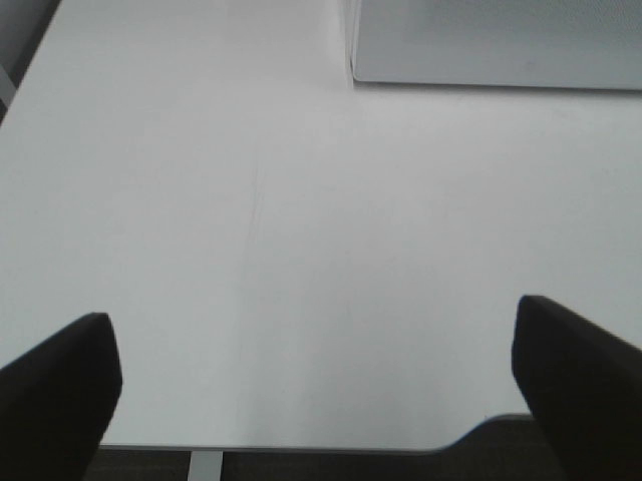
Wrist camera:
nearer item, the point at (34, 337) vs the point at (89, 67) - The point at (34, 337).
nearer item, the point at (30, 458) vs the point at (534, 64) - The point at (30, 458).
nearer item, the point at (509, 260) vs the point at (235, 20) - The point at (509, 260).
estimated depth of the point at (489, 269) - 39.2 centimeters.
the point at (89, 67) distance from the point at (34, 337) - 29.4 centimeters.
